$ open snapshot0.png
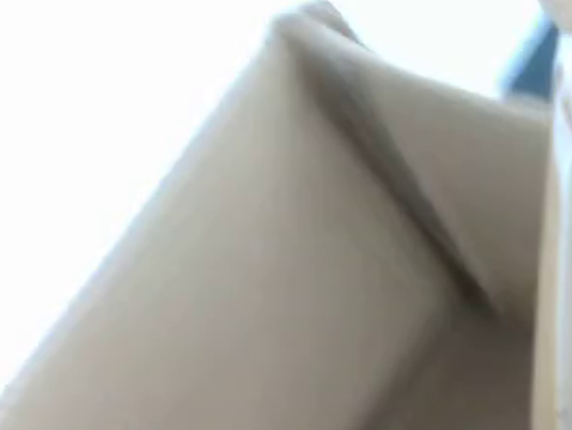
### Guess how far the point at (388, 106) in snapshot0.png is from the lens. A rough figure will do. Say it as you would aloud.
Forty centimetres.

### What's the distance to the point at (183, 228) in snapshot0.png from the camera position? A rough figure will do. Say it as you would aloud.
Thirty-eight centimetres.

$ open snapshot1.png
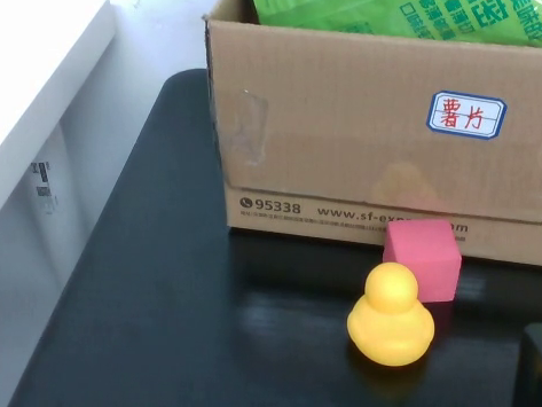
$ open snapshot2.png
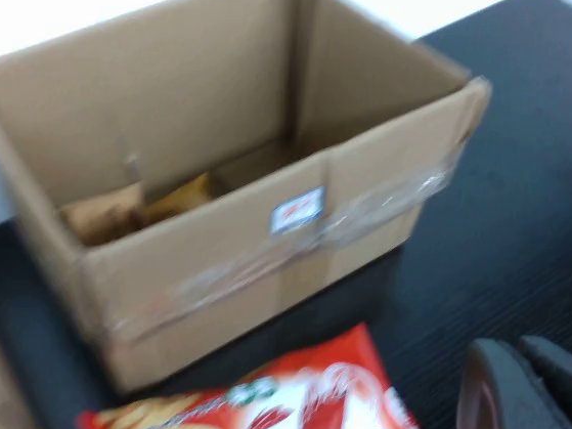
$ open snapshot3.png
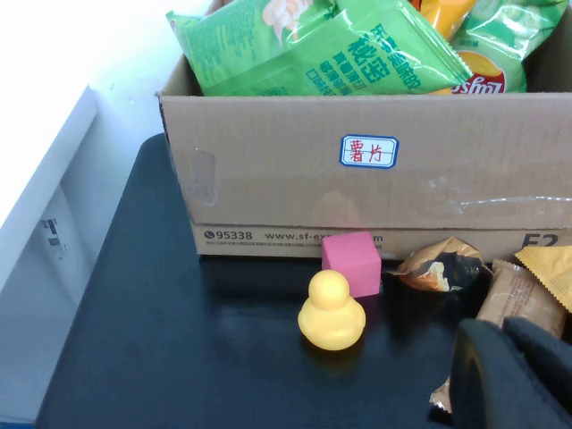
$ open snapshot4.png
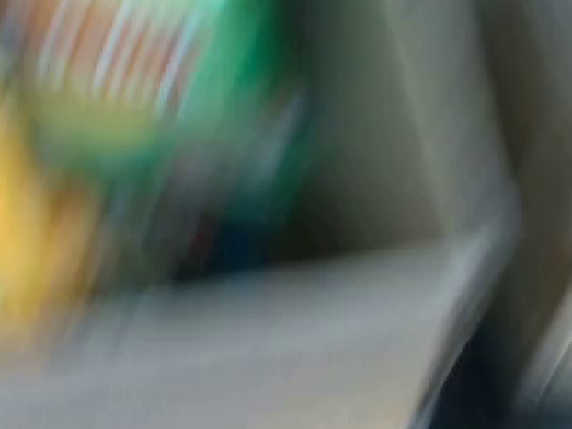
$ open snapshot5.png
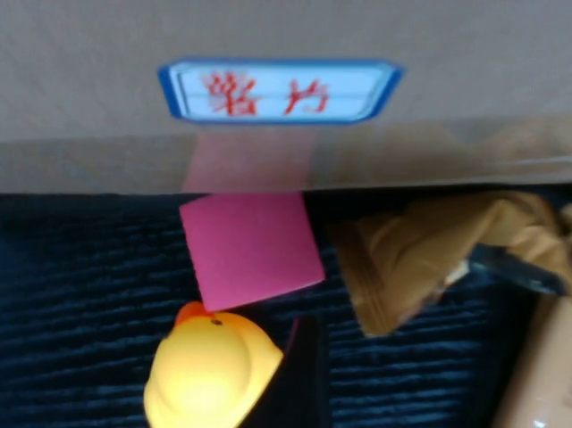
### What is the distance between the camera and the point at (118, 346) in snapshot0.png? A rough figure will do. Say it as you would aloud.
Thirty-seven centimetres.

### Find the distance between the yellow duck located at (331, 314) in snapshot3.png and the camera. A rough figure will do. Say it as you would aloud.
Thirty-six centimetres.

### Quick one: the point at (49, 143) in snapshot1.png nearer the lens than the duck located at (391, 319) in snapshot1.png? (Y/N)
N.

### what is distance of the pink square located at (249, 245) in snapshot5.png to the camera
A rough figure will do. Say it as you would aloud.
Sixteen centimetres.

